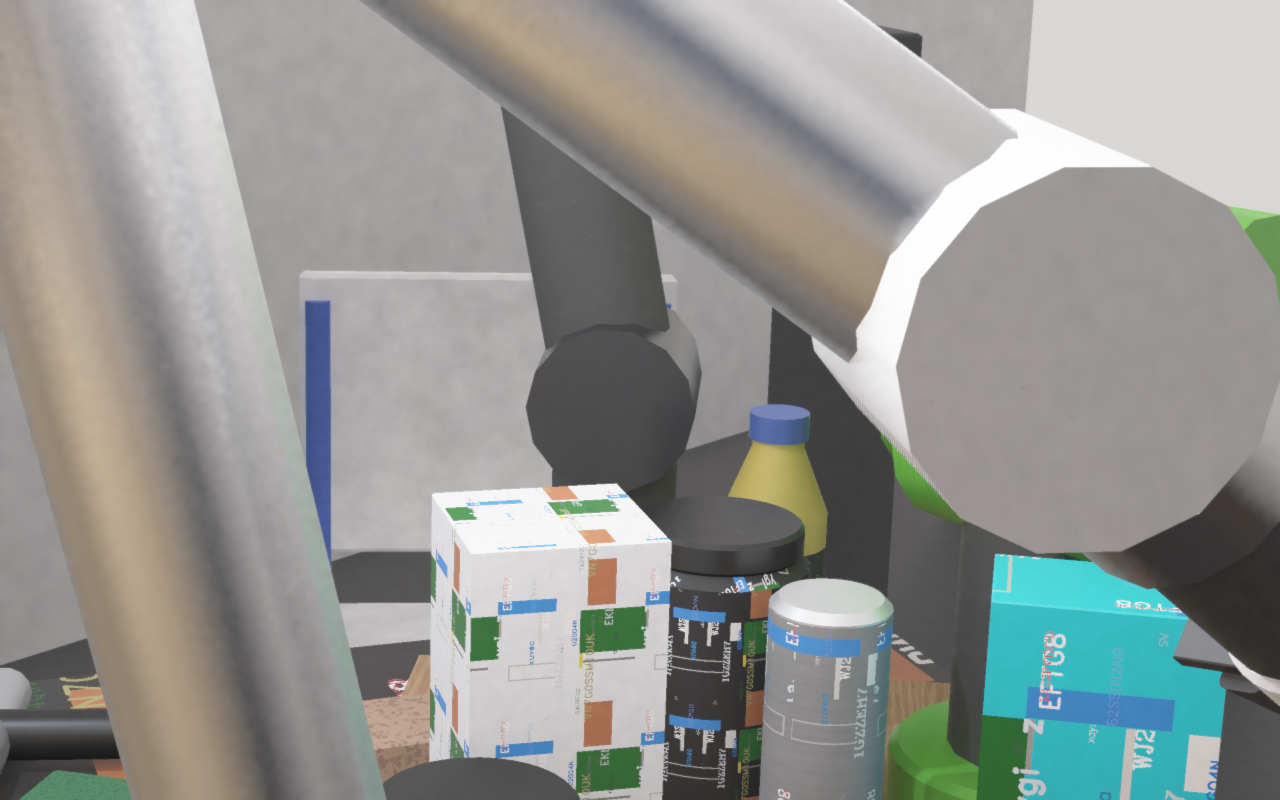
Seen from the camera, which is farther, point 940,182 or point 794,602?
point 794,602

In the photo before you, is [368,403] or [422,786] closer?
[422,786]

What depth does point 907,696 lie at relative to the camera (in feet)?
3.935

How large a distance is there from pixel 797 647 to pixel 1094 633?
0.125 m

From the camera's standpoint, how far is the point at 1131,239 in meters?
0.446

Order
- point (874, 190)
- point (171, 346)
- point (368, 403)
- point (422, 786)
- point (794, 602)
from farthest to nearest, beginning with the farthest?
point (368, 403) > point (794, 602) > point (422, 786) > point (171, 346) > point (874, 190)

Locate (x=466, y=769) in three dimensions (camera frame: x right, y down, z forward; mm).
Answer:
(-60, 129, 777)

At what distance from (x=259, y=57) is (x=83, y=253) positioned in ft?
11.005

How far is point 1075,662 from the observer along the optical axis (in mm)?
886

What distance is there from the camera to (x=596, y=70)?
466 mm

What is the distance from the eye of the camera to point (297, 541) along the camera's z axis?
544 mm

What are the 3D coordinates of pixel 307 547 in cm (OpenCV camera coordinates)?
(-8.2, 3.6, 54.9)

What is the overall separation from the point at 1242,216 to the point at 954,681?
250mm

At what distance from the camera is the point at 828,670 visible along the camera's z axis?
930mm

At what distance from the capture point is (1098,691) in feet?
2.910

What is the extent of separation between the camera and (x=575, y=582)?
789 mm

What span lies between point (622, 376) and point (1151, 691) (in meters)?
0.326

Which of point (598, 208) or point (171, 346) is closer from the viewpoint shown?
point (171, 346)

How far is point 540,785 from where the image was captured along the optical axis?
30.17 inches

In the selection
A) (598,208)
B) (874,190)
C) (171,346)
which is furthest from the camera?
(598,208)

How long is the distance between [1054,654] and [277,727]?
42.6cm

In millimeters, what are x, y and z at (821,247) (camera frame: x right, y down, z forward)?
(38, -32, 468)

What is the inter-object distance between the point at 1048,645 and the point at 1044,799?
2.60 inches
